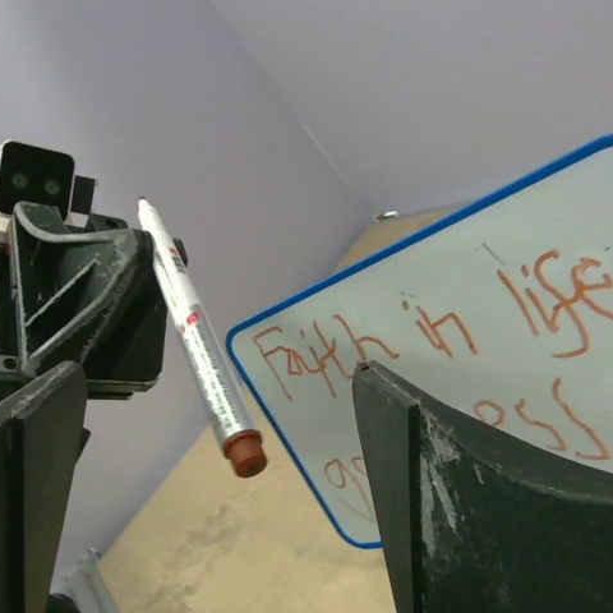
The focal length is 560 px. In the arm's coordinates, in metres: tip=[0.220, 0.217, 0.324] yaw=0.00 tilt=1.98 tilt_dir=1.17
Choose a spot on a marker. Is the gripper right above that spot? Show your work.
Marker: pixel (221, 392)
Where the gripper would land: (218, 412)
Offset right in the picture ≈ 0.007 m
Offset up in the picture ≈ -0.011 m, ignoring height (the point only appears above the landing spot because of the viewpoint)
Picture right, in the arm's axes = (cos(yaw), sin(yaw)) = (cos(0.00), sin(0.00)) = (1.000, 0.000)
Picture up, in the arm's axes = (-sin(yaw), cos(yaw)) = (0.000, 1.000)
Move = offset right × picture right + offset up × picture up = 0.007 × (1.000, 0.000) + (-0.011) × (0.000, 1.000) = (0.007, -0.011) m
New position = tip + move = (0.220, 0.217) + (0.007, -0.011) = (0.227, 0.206) m
Distance to move = √(0.007² + (-0.011)²) = 0.013 m
Lined up (within 0.02 m)? 0.013 < 0.02, so yes
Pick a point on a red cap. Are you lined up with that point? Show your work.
Red cap: pixel (244, 450)
Where the gripper would land: (218, 412)
Offset right in the picture ≈ 0.006 m
Offset up in the picture ≈ -0.024 m
Picture right, in the arm's axes = (cos(yaw), sin(yaw)) = (cos(0.00), sin(0.00)) = (1.000, 0.000)
Picture up, in the arm's axes = (-sin(yaw), cos(yaw)) = (0.000, 1.000)
Move = offset right × picture right + offset up × picture up = 0.006 × (1.000, 0.000) + (-0.024) × (0.000, 1.000) = (0.006, -0.024) m
New position = tip + move = (0.220, 0.217) + (0.006, -0.024) = (0.226, 0.193) m
Distance to move = √(0.006² + (-0.024)²) = 0.025 m
Lined up (within 0.02 m)? 0.025 ≥ 0.02, so no
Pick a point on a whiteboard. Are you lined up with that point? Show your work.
Whiteboard: pixel (552, 307)
Where the gripper would land: (218, 412)
Offset right in the picture ≈ 0.130 m
Offset up in the picture ≈ 0.160 m
Picture right, in the arm's axes = (cos(yaw), sin(yaw)) = (cos(0.00), sin(0.00)) = (1.000, 0.000)
Picture up, in the arm's axes = (-sin(yaw), cos(yaw)) = (0.000, 1.000)
Move = offset right × picture right + offset up × picture up = 0.130 × (1.000, 0.000) + 0.160 × (0.000, 1.000) = (0.130, 0.160) m
New position = tip + move = (0.220, 0.217) + (0.130, 0.160) = (0.350, 0.377) m
Distance to move = √(0.130² + 0.160²) = 0.206 m
Lined up (within 0.02 m)? 0.206 ≥ 0.02, so no
